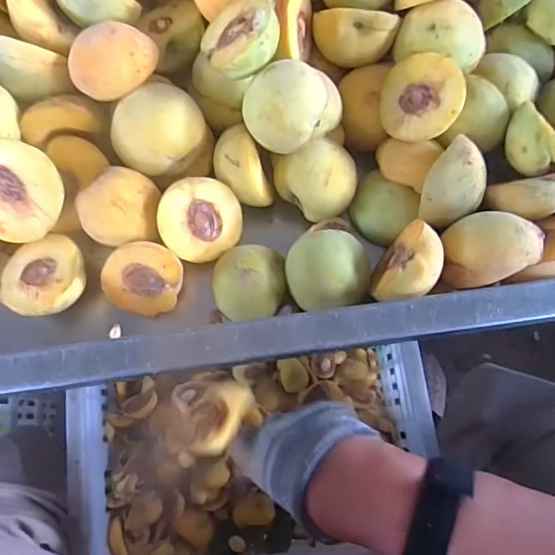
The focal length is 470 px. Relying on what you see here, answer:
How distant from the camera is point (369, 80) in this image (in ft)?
1.203

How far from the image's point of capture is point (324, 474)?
0.293m

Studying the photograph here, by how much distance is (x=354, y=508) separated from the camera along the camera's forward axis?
27.8cm

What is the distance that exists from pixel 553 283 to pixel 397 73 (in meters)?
0.189

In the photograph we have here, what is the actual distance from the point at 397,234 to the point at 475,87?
122 mm

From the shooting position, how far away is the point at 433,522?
0.258 m

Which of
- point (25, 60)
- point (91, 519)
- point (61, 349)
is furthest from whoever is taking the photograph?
point (91, 519)

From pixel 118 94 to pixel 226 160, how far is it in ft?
0.292

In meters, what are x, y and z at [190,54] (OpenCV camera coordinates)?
(-0.068, -0.173, 0.365)

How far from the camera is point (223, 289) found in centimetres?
35.3

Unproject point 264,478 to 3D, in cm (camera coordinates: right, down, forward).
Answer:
(-0.9, 13.5, 31.9)

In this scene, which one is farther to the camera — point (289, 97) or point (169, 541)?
point (169, 541)

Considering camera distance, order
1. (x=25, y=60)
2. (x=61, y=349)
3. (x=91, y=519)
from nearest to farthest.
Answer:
(x=61, y=349)
(x=25, y=60)
(x=91, y=519)

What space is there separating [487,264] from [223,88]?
23.1 cm

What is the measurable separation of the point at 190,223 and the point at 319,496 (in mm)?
206

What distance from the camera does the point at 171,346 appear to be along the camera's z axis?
31.0 cm

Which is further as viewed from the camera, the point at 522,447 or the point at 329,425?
the point at 522,447

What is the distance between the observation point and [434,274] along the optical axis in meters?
0.324

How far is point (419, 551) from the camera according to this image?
26.1 centimetres

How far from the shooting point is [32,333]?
367 mm

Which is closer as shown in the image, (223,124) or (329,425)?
(329,425)

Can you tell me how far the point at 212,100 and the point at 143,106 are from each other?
56 mm

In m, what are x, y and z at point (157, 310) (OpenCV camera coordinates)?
(-0.090, 0.024, 0.352)
